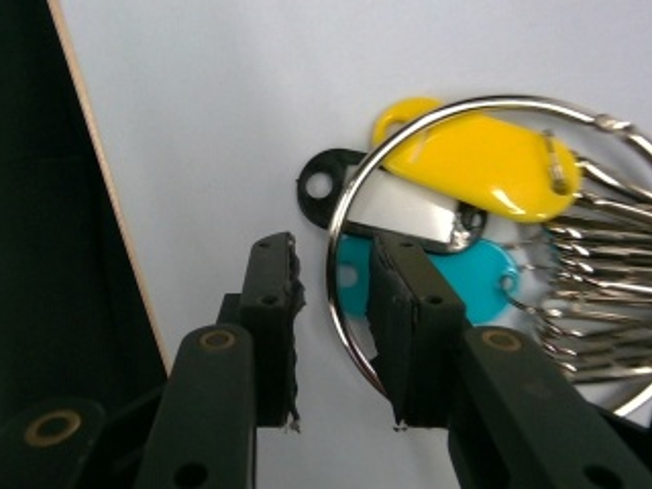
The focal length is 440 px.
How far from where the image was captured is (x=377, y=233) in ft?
0.370

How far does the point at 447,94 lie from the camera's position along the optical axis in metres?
0.115

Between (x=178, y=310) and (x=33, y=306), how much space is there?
11.1 cm

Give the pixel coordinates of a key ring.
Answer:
(475, 109)

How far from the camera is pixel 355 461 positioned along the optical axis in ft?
0.403

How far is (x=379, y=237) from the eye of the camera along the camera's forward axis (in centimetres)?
11.2

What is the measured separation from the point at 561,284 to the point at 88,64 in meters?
0.139

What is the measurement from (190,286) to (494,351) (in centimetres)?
8.4

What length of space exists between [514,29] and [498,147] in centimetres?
3.3

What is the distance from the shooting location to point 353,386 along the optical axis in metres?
0.121

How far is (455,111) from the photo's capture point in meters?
0.107

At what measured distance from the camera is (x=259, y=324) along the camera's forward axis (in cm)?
7.2

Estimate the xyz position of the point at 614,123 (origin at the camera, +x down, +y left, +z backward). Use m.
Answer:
(-0.029, -0.068, -0.110)

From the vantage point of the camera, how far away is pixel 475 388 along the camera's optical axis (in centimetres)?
6.5

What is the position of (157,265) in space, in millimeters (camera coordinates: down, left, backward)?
(6, 48, -124)

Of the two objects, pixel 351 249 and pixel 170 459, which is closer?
pixel 170 459
